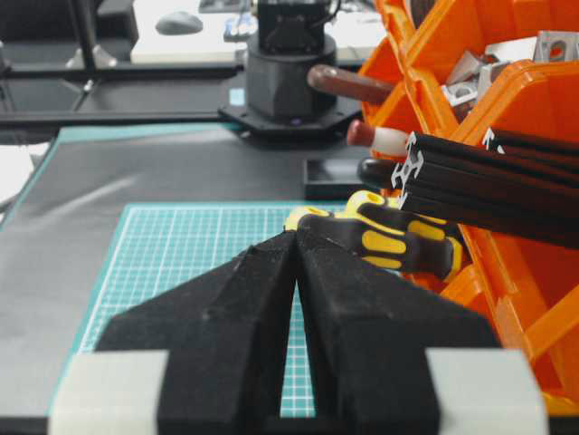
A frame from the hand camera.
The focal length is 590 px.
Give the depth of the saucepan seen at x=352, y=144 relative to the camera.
not in frame
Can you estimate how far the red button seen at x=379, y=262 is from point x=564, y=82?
not in this picture
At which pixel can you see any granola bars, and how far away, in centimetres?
not in this picture
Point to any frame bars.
x=488, y=186
